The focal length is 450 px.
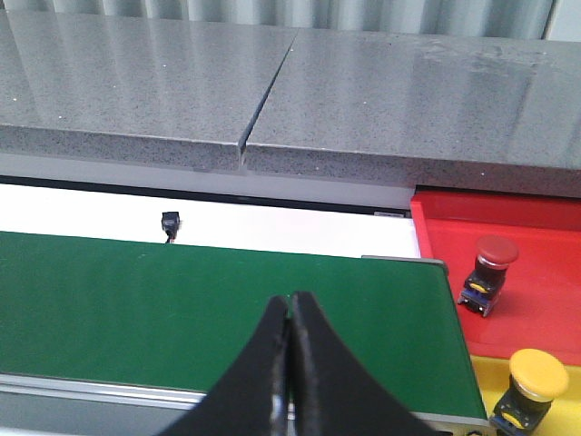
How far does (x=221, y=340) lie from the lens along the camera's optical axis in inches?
13.21

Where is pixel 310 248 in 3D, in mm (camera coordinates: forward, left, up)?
(531, -26, -49)

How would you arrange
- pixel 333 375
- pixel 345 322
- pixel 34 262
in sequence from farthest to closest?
pixel 34 262 > pixel 345 322 > pixel 333 375

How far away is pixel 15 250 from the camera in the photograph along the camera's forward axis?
1.360 ft

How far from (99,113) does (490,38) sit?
33.08 inches

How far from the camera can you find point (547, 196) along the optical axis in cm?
54.8

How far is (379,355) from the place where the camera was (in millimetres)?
328

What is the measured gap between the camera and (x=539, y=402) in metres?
0.308

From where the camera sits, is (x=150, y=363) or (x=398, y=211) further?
(x=398, y=211)

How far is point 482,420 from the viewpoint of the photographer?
0.945 ft

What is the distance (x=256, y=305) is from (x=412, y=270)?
145mm

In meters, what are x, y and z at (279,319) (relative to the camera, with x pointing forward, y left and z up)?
(0.097, 0.002, -0.024)

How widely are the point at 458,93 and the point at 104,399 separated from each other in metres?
0.643

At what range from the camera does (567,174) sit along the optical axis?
51.9cm

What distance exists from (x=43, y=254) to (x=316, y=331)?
0.391m

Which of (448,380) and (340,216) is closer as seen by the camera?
(448,380)

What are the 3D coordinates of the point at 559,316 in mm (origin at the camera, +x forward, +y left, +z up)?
(451, -272, -109)

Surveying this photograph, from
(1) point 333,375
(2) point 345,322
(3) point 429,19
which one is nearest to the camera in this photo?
(1) point 333,375

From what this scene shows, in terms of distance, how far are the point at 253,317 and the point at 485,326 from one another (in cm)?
23.8

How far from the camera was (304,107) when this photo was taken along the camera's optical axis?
2.111 ft

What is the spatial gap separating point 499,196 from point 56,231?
54.7cm

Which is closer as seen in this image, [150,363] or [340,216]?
[150,363]

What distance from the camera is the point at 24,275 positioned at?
1.270 feet
